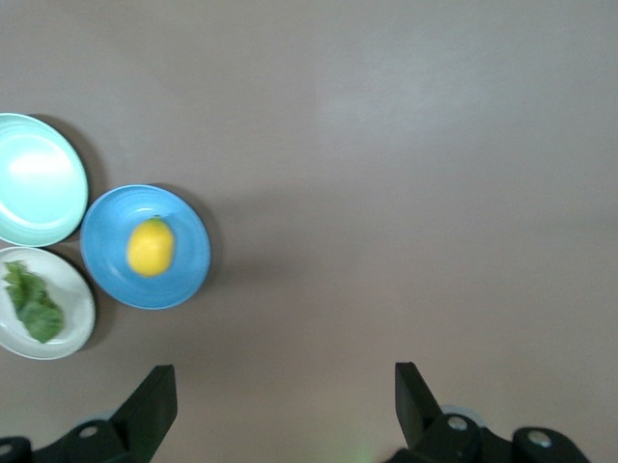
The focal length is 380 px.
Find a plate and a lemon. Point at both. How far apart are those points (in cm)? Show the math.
Plate: at (43, 183), depth ≈ 56.1 cm
Lemon: at (151, 241), depth ≈ 52.5 cm
Offset across the image ≈ 19.9 cm
Depth offset = 56.1 - 52.5 = 3.6 cm
Straight-line distance = √(offset across the image² + depth offset²) = √(19.9² + 3.6²) = 20.2 cm
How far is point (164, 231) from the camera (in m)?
0.54
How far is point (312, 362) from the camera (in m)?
0.62
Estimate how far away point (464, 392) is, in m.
0.62
